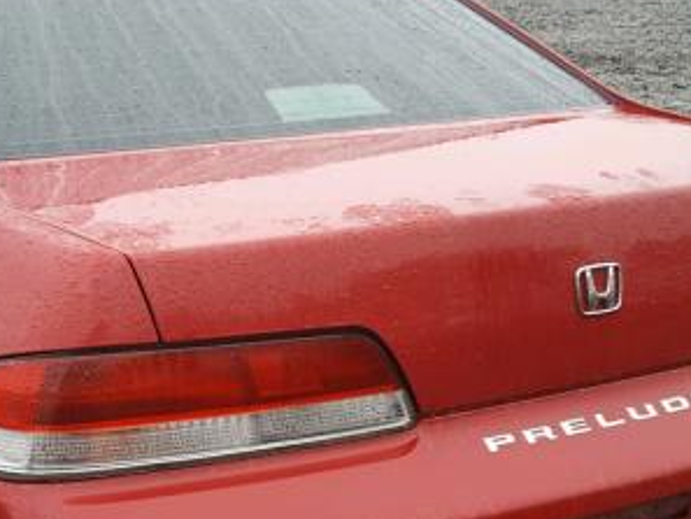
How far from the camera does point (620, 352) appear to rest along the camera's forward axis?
207cm

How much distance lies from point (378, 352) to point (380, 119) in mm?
811

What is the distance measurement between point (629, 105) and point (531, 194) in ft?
3.18

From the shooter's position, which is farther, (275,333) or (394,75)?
(394,75)

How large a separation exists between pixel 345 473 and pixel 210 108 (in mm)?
908

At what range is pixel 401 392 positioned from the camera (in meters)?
1.90

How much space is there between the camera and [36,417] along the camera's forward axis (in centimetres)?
172

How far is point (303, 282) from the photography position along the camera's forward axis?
6.05ft

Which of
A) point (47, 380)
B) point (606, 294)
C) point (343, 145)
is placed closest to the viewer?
point (47, 380)

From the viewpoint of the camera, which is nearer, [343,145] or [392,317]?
[392,317]

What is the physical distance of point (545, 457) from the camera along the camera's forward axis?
1952 millimetres

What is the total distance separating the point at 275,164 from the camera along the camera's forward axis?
89.3 inches

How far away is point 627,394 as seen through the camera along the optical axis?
208 cm

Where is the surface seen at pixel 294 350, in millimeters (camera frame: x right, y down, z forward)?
(-65, 116, 1835)

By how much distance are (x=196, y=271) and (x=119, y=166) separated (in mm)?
493

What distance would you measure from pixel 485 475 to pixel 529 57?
1.43 m

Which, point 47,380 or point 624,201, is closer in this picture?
point 47,380

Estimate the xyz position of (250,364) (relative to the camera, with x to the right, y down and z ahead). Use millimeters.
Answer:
(-120, 132, 1804)

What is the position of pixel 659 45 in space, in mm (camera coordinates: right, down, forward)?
(3379, -2307, 15951)

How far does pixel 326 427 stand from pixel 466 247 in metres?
0.32

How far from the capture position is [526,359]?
198 centimetres

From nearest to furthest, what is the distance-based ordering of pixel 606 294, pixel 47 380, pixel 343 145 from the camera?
1. pixel 47 380
2. pixel 606 294
3. pixel 343 145

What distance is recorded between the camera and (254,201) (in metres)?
2.02
